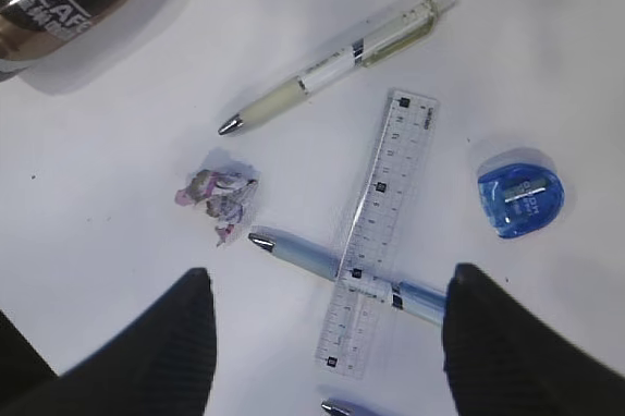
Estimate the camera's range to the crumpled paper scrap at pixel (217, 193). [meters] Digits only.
0.288
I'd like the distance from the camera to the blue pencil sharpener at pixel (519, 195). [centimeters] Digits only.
28.5
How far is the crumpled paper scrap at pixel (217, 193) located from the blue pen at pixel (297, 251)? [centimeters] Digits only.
5.6
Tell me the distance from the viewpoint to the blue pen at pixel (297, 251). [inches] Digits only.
11.9
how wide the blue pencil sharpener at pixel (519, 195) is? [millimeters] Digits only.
42
